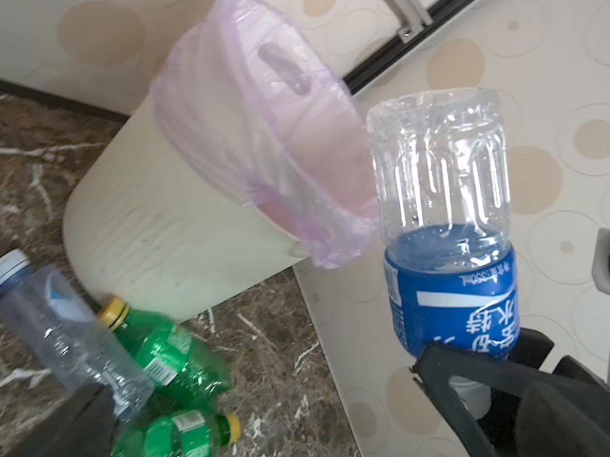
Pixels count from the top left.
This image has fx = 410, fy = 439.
**Question:** Does a leftward nudge carry the bottle at pixel (42, 310) toward the centre or away from the centre of the image?
A: away from the centre B: toward the centre
**Answer:** A

**Question:** Does the right side of the frame lie nearer to the bottle at pixel (42, 310) than the left side does?
A: yes B: no
**Answer:** B

